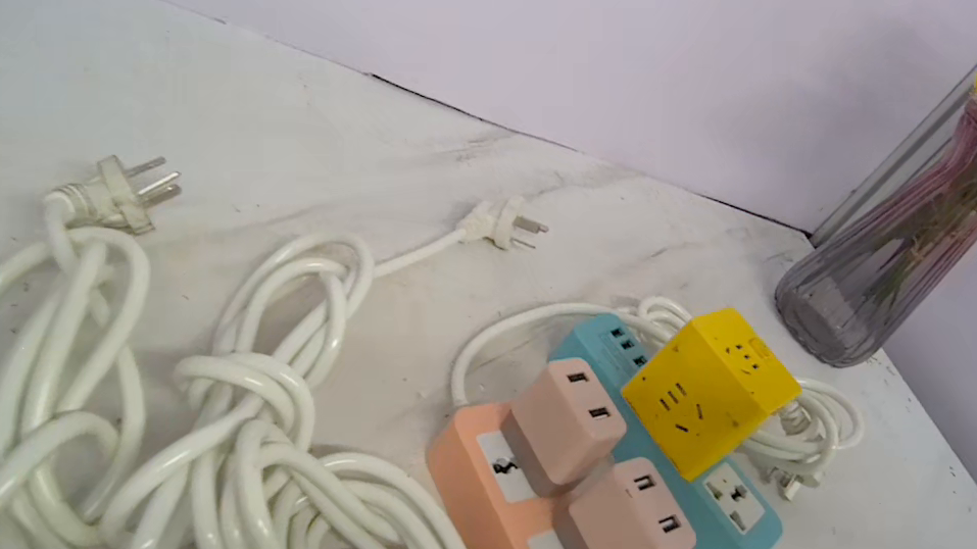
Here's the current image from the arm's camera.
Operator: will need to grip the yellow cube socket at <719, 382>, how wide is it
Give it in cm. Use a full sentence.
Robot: For the yellow cube socket at <719, 382>, the width is 7.8 centimetres.
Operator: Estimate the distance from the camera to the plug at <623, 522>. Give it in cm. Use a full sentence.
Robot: The range from the camera to the plug at <623, 522> is 29.0 centimetres.
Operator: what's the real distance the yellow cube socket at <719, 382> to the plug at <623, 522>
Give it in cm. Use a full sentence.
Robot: A straight line from the yellow cube socket at <719, 382> to the plug at <623, 522> would be 10.7 centimetres long.
